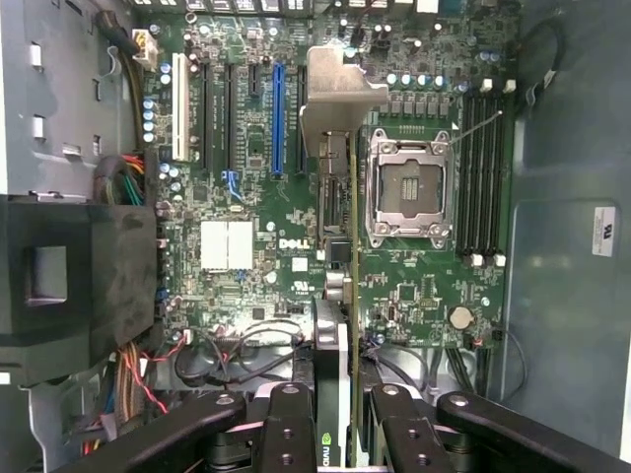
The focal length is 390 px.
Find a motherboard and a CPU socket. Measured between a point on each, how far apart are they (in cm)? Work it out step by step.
Motherboard: pixel (257, 241), depth ~ 34.0 cm
CPU socket: pixel (408, 172), depth ~ 33.7 cm
Offset across the image ~ 14.4 cm
Depth offset = 34.0 - 33.7 = 0.3 cm
Distance = sqrt(offset across the image**2 + depth offset**2) = sqrt(14.4**2 + 0.3**2) = 14.4 cm
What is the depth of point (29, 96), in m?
0.205
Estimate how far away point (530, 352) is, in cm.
30.8
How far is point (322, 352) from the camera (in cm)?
13.1
